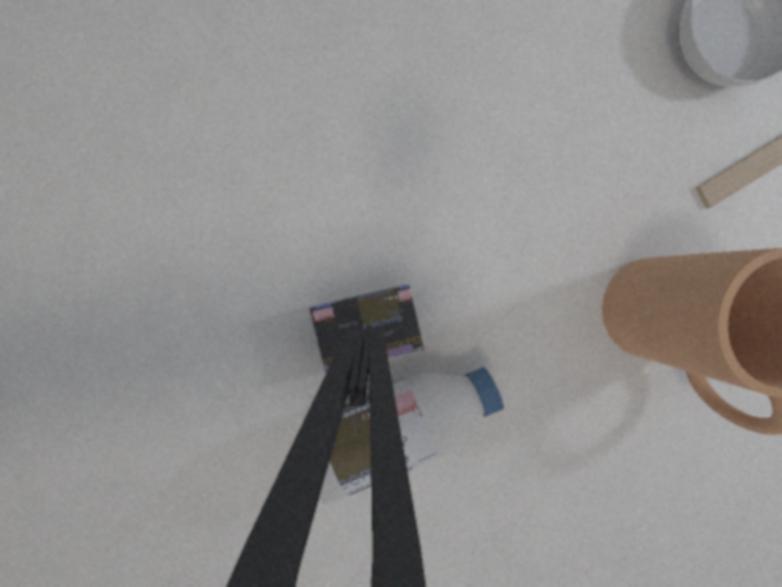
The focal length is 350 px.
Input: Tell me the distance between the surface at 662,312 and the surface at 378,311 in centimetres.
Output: 17.3
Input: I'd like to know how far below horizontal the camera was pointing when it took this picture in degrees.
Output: 86
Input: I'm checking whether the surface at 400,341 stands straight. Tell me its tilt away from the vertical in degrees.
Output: 90
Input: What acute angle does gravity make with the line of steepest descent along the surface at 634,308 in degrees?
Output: 0
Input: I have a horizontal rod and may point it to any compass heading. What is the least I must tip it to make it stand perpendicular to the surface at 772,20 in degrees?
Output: 46
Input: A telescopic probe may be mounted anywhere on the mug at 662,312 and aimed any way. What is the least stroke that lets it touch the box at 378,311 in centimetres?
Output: 14.1
